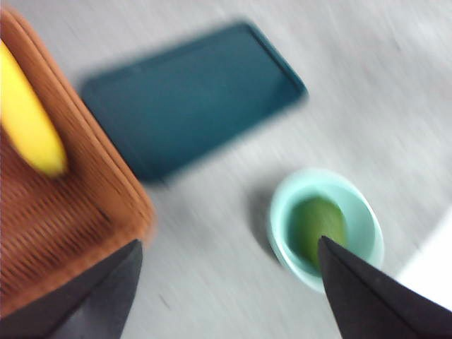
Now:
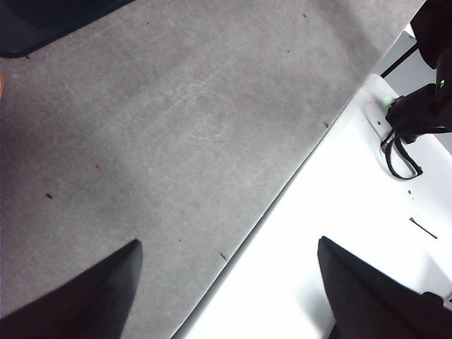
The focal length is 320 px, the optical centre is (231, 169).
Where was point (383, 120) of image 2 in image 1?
out of view
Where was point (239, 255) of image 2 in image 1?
out of view
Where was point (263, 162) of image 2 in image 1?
hidden
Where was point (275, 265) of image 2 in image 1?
out of view
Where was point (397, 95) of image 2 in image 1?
out of view
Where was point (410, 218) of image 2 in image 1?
out of view
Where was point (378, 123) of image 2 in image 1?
out of view
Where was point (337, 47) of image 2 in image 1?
[432, 168]
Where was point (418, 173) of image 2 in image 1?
out of view
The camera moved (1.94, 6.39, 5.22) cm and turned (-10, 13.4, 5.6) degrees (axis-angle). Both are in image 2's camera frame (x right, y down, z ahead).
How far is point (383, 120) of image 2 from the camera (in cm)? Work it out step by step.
Same point in image 1: out of view, so can't triangulate
Depth by eye ≈ 47.2 cm
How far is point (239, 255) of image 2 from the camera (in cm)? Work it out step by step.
Same point in image 1: out of view, so can't triangulate
Depth by eye ≈ 31.7 cm
